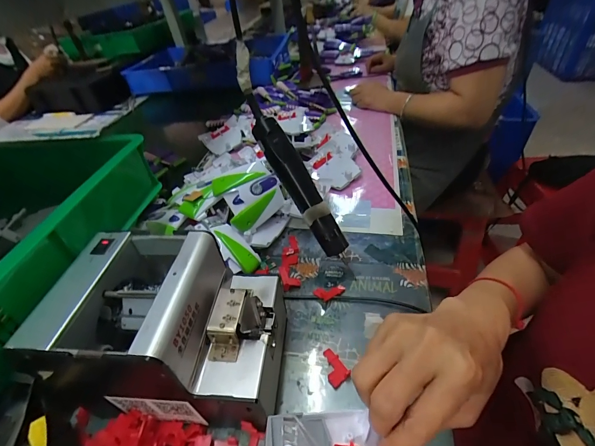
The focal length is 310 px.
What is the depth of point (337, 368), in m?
0.33
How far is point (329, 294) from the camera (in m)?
0.40
